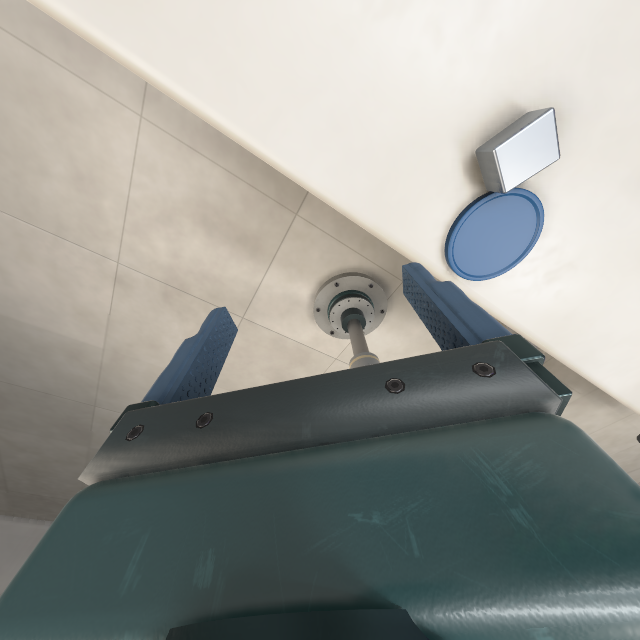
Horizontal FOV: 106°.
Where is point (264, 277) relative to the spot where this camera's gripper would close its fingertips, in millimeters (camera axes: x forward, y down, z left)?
(1005, -193, 264)

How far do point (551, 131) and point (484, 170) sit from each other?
49 mm

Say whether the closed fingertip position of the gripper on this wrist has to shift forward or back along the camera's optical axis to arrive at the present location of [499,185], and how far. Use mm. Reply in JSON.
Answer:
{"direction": "forward", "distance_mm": 76}

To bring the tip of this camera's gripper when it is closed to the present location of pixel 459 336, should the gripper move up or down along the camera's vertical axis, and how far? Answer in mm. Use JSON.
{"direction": "down", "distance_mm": 19}

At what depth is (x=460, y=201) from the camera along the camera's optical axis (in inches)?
10.19

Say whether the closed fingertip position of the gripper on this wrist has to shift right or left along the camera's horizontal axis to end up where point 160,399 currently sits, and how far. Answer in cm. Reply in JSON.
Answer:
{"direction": "left", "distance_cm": 5.8}

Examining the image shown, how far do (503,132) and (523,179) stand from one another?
4.6 cm

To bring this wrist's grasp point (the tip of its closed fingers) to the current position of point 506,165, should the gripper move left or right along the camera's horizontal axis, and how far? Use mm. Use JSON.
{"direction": "right", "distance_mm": 172}

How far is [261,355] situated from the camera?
1.437 metres

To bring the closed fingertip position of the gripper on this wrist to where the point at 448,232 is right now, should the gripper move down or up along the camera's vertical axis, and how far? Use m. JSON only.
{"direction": "up", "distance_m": 0.088}

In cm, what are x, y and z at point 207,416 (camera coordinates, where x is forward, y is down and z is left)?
(6.4, 2.6, 3.0)

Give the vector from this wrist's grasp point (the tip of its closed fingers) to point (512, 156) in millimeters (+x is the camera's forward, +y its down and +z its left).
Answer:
(60, -132, -174)

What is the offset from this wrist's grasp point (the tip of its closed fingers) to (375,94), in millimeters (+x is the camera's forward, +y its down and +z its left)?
(56, -184, -52)

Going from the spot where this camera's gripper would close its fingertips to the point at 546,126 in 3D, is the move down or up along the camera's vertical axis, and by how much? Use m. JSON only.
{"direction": "up", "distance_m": 0.150}

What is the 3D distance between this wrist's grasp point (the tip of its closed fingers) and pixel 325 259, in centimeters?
100.2

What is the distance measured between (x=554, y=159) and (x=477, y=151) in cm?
6.3

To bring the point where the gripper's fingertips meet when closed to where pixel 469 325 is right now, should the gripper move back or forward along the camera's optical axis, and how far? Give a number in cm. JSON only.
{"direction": "back", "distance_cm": 6.6}

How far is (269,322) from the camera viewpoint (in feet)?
4.282

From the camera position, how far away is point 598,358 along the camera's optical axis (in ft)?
1.318

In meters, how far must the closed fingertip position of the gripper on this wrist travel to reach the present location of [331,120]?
0.181
